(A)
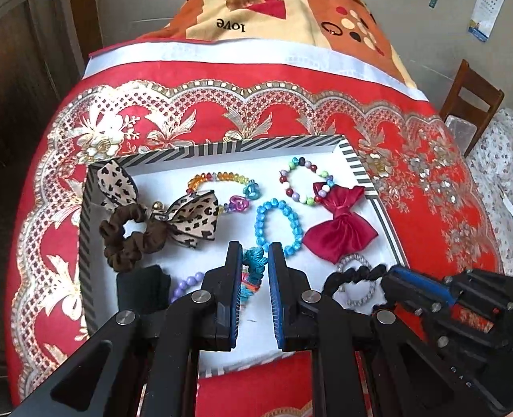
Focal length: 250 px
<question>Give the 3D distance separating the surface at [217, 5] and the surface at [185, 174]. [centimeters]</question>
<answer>34.4</answer>
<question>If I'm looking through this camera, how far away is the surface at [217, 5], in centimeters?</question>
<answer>34.2</answer>
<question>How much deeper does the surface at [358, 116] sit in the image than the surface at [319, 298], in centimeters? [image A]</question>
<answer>29.6</answer>
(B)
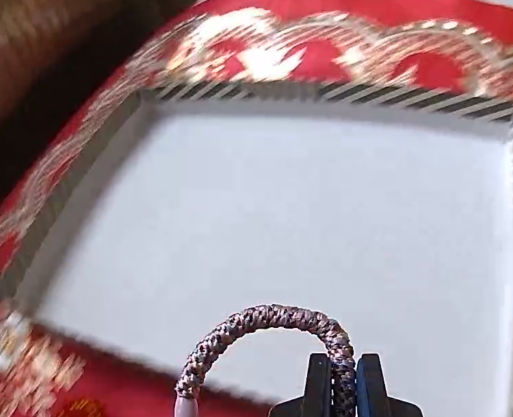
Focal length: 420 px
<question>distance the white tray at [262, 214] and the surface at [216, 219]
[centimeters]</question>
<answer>3.3</answer>
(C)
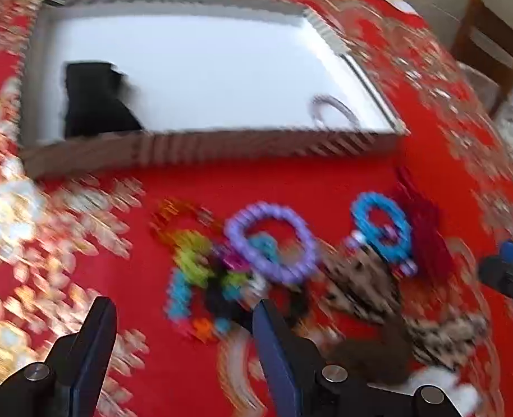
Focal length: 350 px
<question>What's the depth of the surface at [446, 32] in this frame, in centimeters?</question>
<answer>99.0</answer>
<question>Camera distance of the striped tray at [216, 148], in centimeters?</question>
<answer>23.8</answer>
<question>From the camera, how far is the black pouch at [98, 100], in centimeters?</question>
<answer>19.3</answer>
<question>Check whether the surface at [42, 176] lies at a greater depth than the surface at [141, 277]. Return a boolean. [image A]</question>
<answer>true</answer>
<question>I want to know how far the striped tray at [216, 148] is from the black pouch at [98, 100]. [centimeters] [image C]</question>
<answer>8.6</answer>
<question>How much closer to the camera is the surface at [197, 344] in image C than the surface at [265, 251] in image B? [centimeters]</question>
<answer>7.3</answer>
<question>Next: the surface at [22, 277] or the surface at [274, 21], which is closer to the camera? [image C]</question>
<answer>surface at [22, 277]</answer>
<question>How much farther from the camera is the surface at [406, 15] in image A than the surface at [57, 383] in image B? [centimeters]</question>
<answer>25.1</answer>
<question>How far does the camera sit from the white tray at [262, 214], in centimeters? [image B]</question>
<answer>28.0</answer>
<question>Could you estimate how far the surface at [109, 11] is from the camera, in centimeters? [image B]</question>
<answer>59.0</answer>
